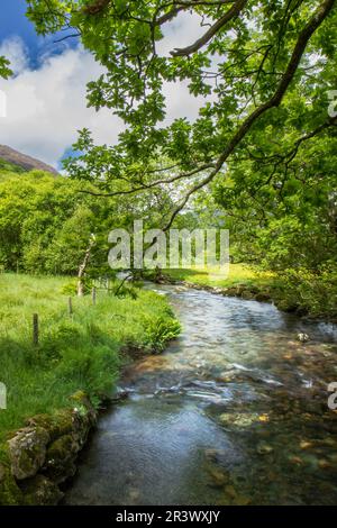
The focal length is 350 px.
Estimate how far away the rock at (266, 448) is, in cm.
668.2
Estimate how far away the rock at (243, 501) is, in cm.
529.3
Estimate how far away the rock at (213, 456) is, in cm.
645.3
